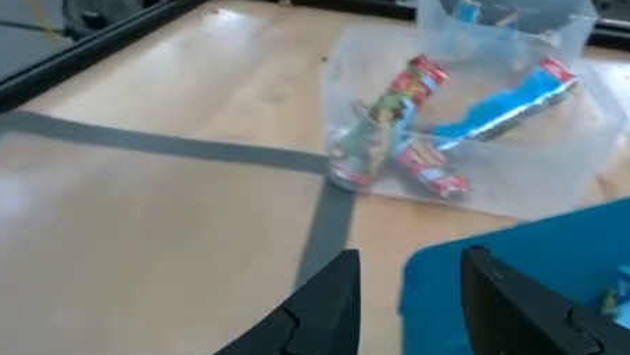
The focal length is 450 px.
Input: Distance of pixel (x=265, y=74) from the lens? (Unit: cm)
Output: 49 centimetres.
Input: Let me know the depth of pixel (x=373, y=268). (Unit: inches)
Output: I'd estimate 11 inches.
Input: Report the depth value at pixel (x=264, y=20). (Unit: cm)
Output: It's 64 centimetres away.
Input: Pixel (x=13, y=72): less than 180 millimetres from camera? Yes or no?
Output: no
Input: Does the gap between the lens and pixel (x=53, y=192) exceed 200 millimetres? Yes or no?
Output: yes
